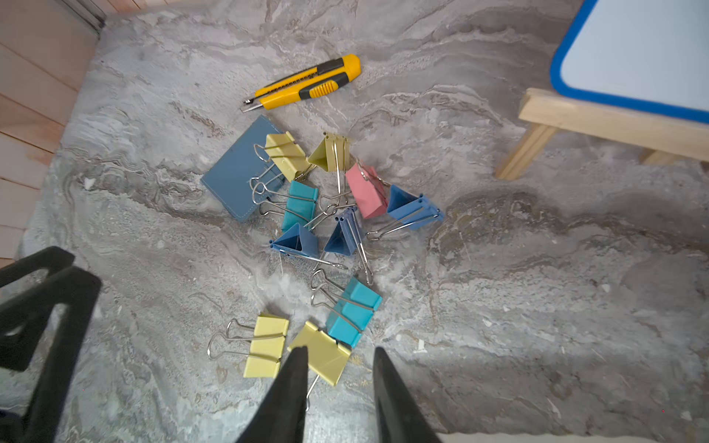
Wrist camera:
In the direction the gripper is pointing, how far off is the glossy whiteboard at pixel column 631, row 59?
approximately 0.108 m
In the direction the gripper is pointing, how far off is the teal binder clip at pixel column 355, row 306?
approximately 0.108 m
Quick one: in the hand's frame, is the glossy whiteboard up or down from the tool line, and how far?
up: 0.101 m
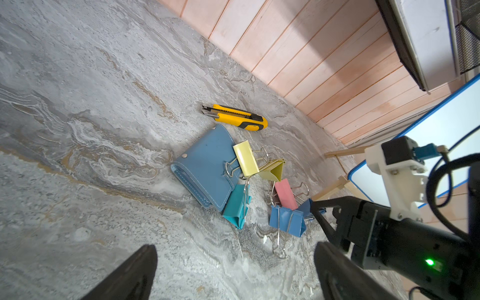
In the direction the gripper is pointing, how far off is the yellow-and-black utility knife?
approximately 0.234 m
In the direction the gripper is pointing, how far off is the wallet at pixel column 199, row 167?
approximately 0.111 m
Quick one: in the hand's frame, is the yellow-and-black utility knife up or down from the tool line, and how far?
up: 0.002 m
